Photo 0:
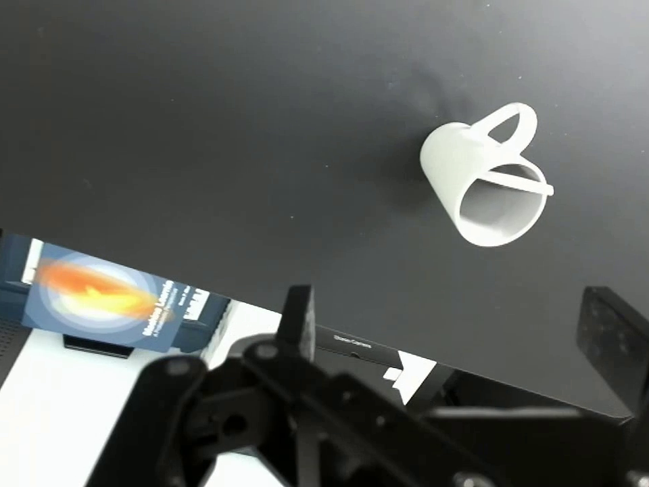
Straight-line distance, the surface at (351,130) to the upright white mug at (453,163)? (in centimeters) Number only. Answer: 11
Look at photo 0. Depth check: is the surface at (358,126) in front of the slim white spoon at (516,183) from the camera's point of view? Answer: No.
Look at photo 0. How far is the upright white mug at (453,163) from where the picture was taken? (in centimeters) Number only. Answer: 45
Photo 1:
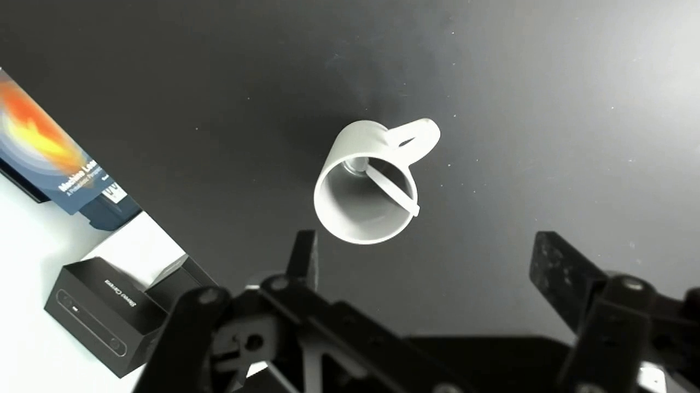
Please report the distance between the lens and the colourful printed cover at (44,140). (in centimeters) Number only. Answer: 70
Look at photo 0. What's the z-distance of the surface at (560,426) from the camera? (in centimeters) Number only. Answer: 9
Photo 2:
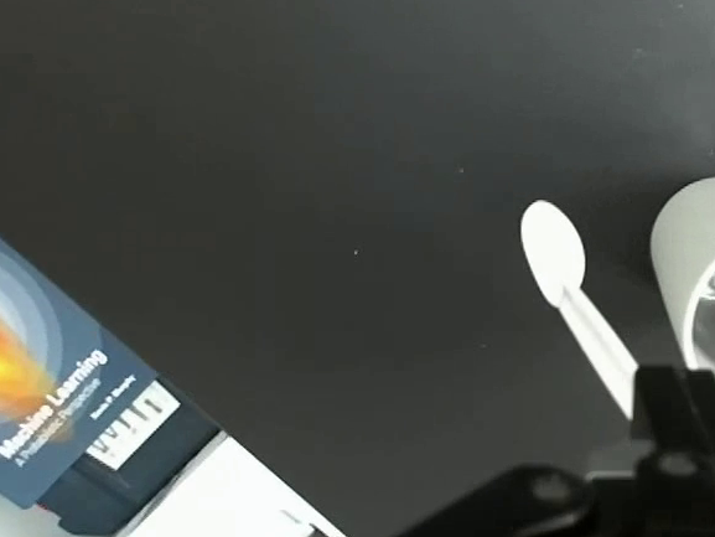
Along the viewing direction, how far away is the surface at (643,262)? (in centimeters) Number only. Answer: 46
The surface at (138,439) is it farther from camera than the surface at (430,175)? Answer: Yes.
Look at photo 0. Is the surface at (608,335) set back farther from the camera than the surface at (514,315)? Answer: No.
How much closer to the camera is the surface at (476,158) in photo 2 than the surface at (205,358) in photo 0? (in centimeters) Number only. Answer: 51
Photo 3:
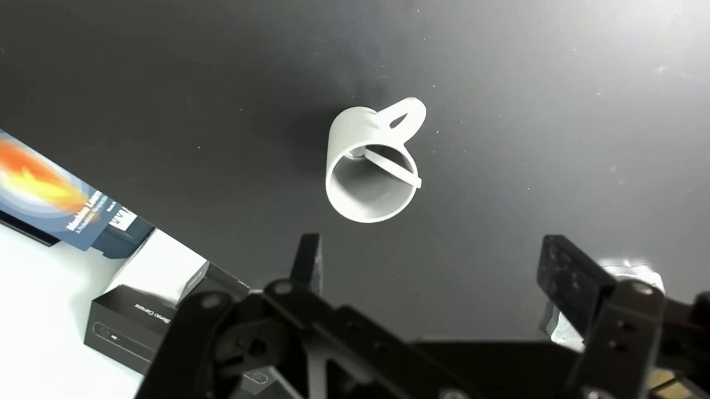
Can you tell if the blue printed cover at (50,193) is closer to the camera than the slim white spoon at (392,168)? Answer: No.
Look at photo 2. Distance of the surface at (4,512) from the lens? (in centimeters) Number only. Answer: 91
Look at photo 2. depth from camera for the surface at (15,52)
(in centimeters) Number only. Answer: 47
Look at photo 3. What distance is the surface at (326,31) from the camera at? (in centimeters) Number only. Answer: 42
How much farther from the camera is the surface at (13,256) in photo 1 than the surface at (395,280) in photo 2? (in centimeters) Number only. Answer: 26
